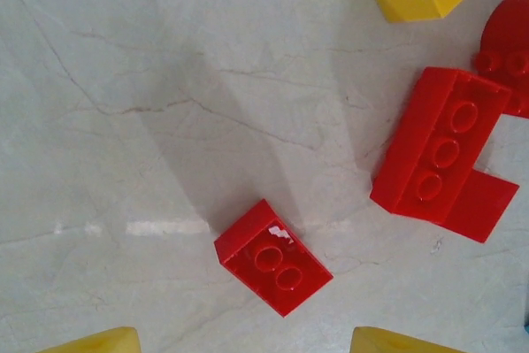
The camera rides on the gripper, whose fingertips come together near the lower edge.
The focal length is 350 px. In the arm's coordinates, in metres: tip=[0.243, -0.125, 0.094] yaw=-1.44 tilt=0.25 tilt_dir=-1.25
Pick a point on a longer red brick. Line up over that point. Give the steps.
Longer red brick: pixel (442, 155)
Where the gripper would land: (203, 223)
Gap right in the image ~ 0.104 m
Gap up in the image ~ 0.032 m
Image right, in the arm's axes = (cos(yaw), sin(yaw)) = (cos(-1.44), sin(-1.44)) = (0.130, -0.991)
Image up, in the arm's axes = (-sin(yaw), cos(yaw)) = (0.991, 0.130)
Move = gap right * image right + gap up * image up = 0.104 * (0.130, -0.991) + 0.032 * (0.991, 0.130) = (0.045, -0.099) m
Target = tip + move = (0.243, -0.125) + (0.045, -0.099) = (0.288, -0.224) m
Distance to move = sqrt(0.045**2 + (-0.099)**2) = 0.109 m
Already lined up (within 0.02 m)? 0.109 >= 0.02, so no
